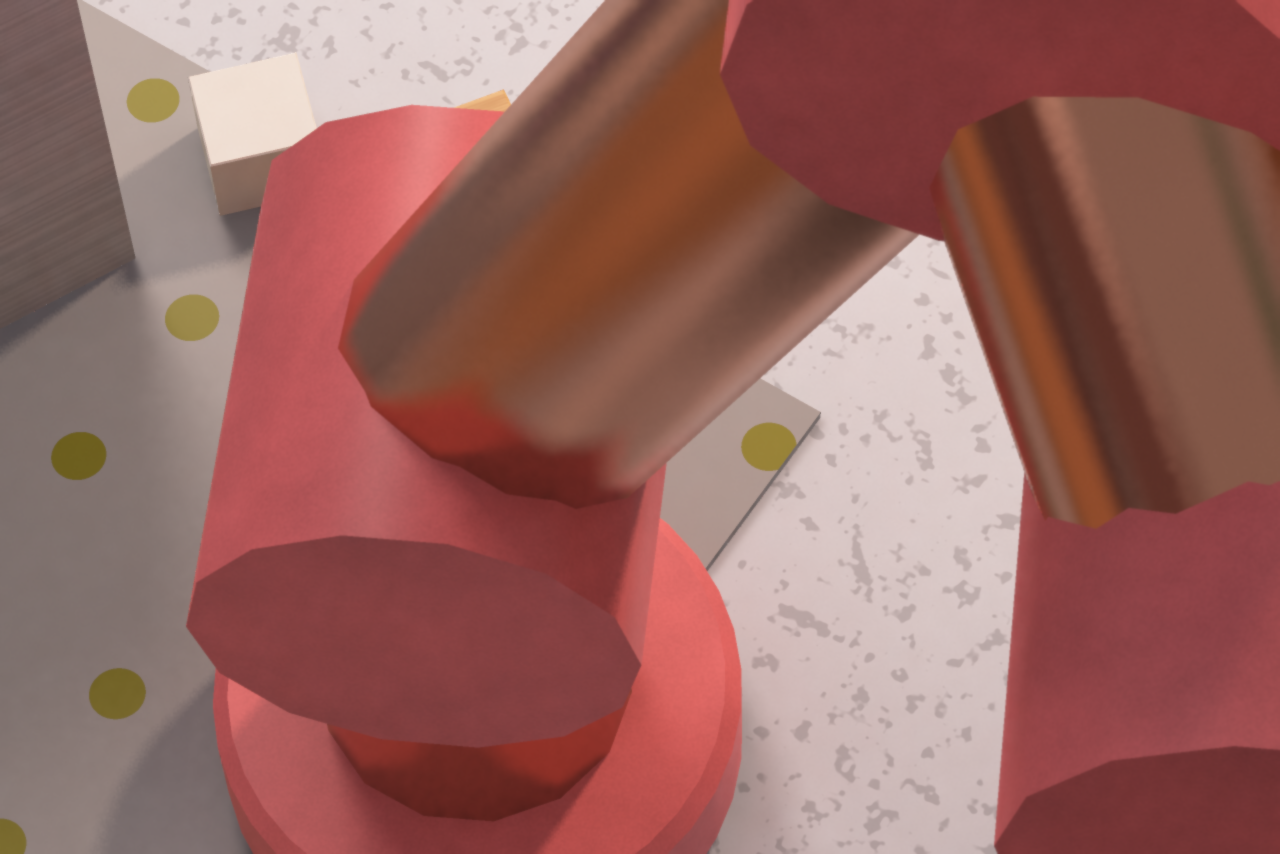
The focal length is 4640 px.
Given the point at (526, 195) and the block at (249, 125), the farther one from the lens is the block at (249, 125).
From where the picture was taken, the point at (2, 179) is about 118.6 cm away.
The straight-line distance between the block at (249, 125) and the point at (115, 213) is 4.4 cm.
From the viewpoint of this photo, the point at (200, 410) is 122.5 cm away.
